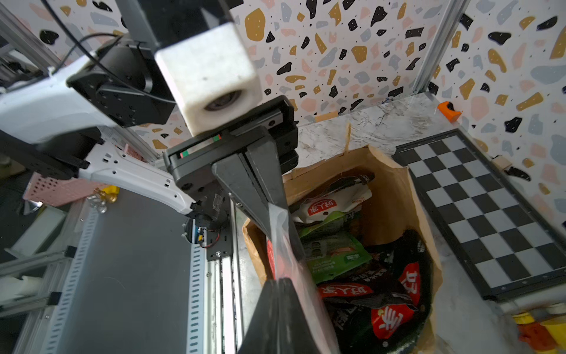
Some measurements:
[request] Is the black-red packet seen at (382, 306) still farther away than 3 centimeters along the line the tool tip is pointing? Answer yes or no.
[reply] Yes
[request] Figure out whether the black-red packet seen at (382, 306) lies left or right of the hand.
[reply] The lateral correction needed for the black-red packet seen at (382, 306) is to the right.
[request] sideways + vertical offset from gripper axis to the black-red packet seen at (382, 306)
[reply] To center the black-red packet seen at (382, 306) on the tool axis, the gripper moves 12.1 centimeters to the right and 14.4 centimeters down.
